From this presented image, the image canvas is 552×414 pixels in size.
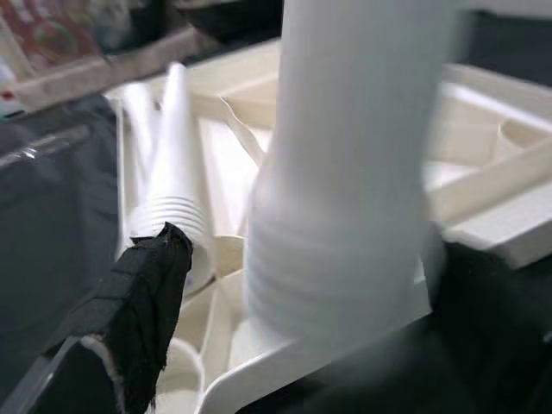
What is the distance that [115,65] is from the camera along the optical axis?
962mm

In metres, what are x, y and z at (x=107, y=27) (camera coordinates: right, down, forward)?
(-0.450, -0.477, 0.919)

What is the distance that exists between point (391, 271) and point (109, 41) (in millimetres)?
1084

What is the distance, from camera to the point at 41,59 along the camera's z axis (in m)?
0.92

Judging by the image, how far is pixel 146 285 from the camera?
0.234ft

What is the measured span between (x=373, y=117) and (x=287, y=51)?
2.3 centimetres

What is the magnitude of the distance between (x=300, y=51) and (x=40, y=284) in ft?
0.97

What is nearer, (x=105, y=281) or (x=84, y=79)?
(x=105, y=281)

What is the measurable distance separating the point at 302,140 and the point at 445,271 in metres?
0.04

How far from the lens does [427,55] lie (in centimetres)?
6.4

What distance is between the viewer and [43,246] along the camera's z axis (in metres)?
0.32

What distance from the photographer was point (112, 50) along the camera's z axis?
3.100ft

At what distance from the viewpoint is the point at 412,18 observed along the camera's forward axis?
0.198ft

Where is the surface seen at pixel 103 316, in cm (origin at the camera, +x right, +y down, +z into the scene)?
(-3.0, 1.9, 6.1)

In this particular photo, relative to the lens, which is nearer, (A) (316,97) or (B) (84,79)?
(A) (316,97)

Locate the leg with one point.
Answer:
(344, 260)

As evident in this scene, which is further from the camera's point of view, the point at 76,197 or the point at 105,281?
the point at 76,197

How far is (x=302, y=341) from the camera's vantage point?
0.294ft
